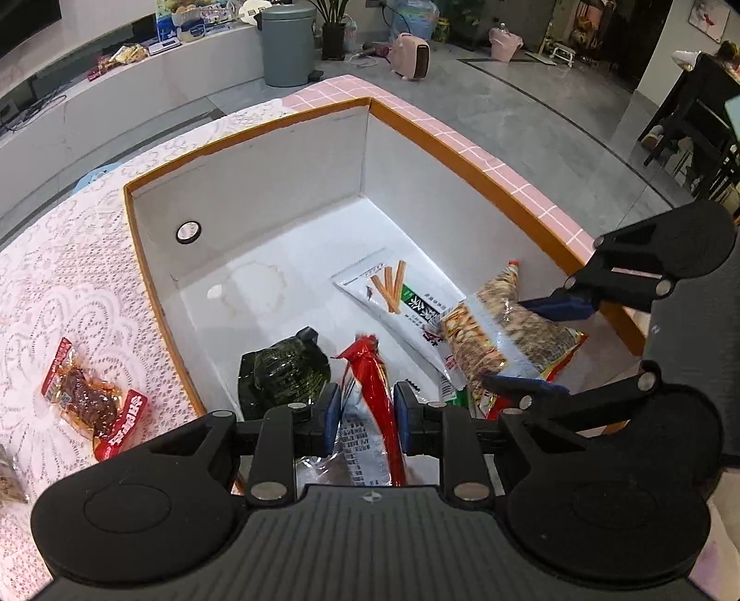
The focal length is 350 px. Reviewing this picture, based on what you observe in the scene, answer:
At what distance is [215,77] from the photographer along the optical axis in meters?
1.205

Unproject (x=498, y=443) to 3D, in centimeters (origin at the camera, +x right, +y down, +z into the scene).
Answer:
(3.5, 3.7, 8.7)

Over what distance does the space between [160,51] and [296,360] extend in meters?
1.592

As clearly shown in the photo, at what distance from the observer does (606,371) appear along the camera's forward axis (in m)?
0.184

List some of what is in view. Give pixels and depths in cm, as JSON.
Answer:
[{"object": "red snack bag", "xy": [376, 407], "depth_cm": 13.0}, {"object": "tan patterned bag", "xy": [504, 338], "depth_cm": 18.2}]

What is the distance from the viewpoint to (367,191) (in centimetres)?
33.9

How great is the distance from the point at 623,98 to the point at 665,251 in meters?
3.702

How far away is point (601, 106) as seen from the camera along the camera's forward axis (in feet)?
5.944

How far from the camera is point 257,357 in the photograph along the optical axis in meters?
0.226

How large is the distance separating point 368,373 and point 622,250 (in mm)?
130

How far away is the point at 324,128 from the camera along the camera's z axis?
0.255m

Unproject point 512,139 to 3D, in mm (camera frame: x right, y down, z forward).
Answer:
(590, -713, 1237)

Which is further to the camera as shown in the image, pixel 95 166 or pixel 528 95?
pixel 528 95

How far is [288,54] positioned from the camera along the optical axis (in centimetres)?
118.0

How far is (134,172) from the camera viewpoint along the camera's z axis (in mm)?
355

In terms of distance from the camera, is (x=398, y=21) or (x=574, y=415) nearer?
(x=574, y=415)

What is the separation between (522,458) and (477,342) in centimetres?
12.5

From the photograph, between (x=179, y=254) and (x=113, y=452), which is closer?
(x=113, y=452)
